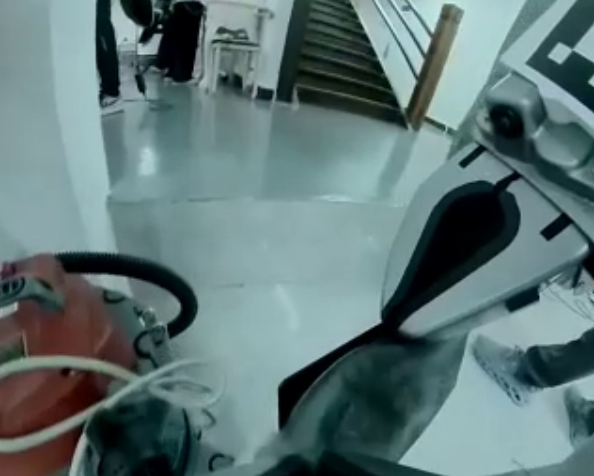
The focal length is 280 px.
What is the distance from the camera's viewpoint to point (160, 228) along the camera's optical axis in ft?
2.22

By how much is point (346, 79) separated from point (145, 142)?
2.21 m

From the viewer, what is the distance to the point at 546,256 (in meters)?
0.10

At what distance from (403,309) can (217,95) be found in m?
2.27

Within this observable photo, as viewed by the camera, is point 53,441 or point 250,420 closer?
point 53,441

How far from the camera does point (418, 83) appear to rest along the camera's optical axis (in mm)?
2615

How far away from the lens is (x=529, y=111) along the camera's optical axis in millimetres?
102

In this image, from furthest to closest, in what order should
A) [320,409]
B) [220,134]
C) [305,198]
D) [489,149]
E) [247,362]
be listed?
[220,134]
[305,198]
[247,362]
[489,149]
[320,409]

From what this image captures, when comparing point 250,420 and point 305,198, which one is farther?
point 305,198

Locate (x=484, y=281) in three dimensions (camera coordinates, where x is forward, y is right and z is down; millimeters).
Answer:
(113, 83, 15)

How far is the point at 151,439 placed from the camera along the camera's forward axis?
0.595 feet

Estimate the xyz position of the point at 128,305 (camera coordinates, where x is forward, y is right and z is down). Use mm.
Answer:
(327, -215, 76)

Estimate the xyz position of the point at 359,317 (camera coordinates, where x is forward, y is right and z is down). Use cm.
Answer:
(84.4, 19.6, 23.8)

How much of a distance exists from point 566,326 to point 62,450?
6.362ft

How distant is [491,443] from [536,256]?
0.84 meters

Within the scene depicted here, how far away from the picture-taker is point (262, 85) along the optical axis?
2162mm

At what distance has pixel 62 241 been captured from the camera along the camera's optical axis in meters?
0.44

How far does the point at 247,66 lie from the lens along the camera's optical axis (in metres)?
2.25

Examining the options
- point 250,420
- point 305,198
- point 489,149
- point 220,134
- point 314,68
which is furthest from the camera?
point 314,68

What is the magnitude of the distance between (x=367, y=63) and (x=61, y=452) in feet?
11.55

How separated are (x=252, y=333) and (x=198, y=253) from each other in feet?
0.85

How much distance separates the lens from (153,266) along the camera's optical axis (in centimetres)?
45.6
